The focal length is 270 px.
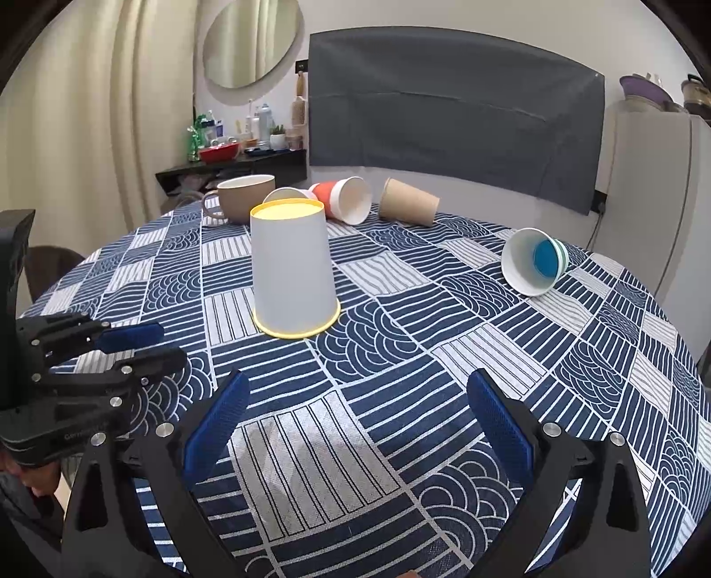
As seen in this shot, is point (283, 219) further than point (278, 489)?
Yes

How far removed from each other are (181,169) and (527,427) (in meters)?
1.25

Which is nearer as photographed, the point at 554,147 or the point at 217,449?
the point at 217,449

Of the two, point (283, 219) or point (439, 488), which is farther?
point (283, 219)

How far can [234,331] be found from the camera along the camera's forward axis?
0.672 ft

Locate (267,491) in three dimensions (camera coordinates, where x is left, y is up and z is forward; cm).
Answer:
(4.3, -9.8, 10.6)

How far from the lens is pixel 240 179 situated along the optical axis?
17.01 inches

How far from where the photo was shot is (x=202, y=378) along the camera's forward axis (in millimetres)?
163

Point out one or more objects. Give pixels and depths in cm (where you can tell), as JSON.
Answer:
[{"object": "cream cup", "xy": [285, 194]}, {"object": "shelf", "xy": [231, 167], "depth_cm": 81.6}, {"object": "white cup", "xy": [293, 271], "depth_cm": 18.0}, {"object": "desk", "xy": [445, 338], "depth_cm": 20.6}]

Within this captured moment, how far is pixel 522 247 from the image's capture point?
289 millimetres

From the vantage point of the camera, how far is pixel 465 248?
1.175 ft

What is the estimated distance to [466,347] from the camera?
0.651ft

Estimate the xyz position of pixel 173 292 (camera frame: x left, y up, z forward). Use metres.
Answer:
(0.195, 0.004, 0.247)

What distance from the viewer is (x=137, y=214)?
0.88 metres

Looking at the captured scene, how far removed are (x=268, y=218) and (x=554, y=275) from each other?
1.100ft

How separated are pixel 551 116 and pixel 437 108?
0.43 m

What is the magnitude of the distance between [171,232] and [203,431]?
0.46m

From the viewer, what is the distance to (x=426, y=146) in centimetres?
85.1
